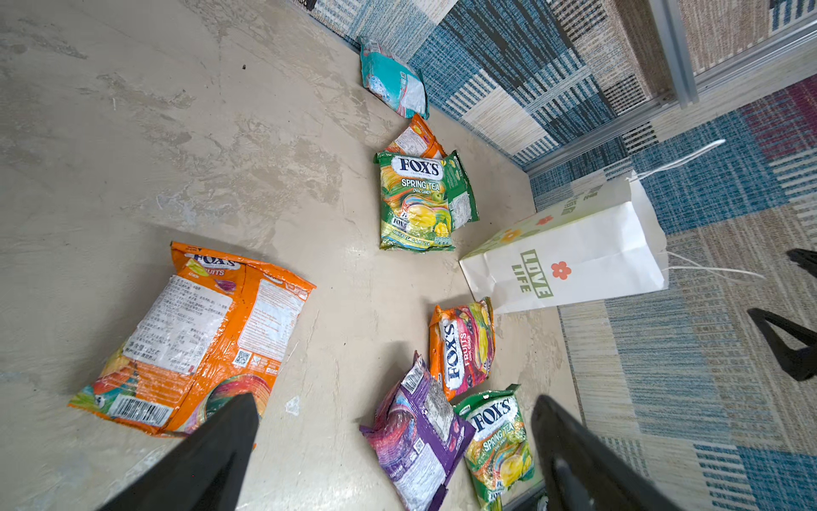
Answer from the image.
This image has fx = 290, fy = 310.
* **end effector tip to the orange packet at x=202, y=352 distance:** 20 cm
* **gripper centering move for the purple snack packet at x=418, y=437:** right: 3 cm, down: 25 cm
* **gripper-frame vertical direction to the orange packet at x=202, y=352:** down
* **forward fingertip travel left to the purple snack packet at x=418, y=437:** 14 cm
